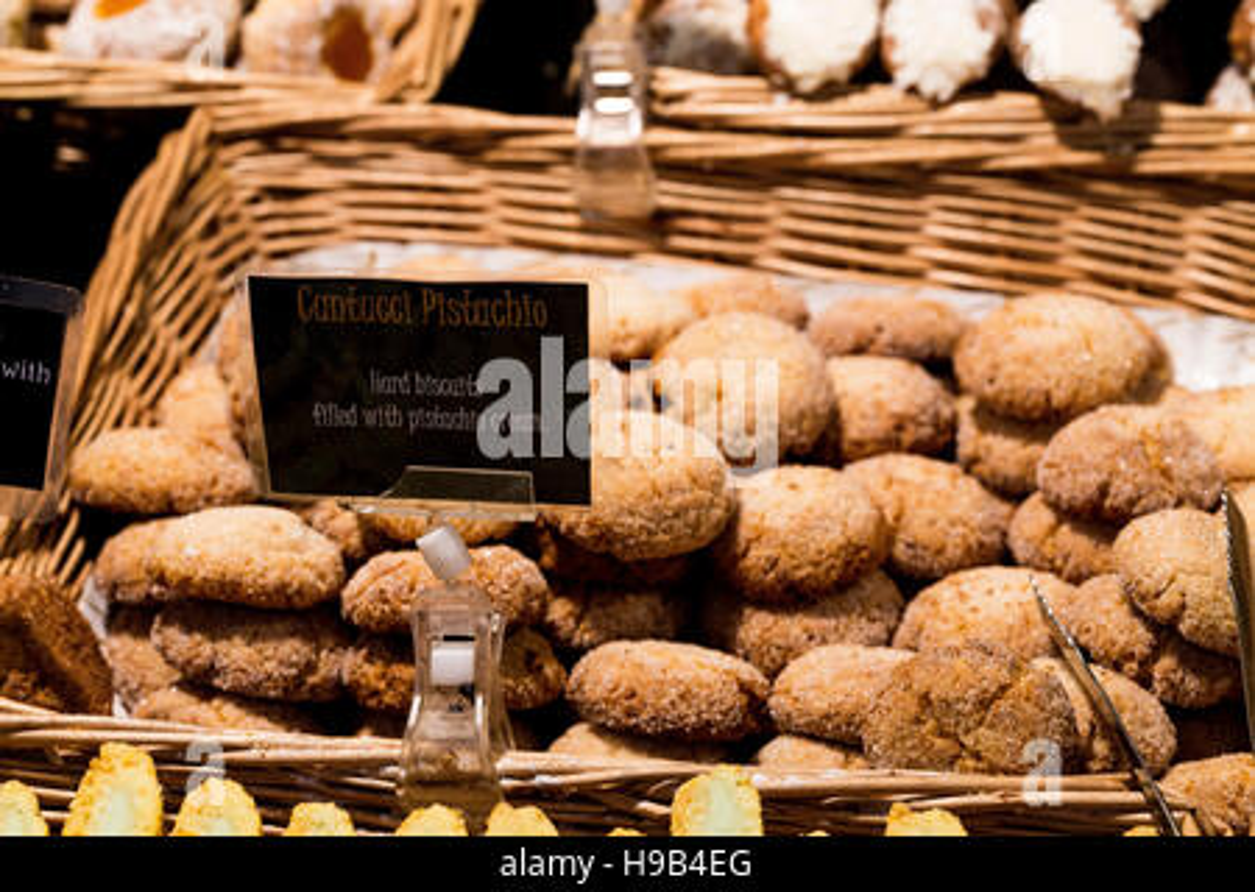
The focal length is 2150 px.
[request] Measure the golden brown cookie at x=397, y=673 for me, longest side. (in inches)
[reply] 2.4
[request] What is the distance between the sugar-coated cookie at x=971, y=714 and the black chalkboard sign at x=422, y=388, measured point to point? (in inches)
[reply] 6.4
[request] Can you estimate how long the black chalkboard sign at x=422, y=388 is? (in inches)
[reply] 3.3
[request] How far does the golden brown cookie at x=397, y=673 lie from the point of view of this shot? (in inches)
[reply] 23.6
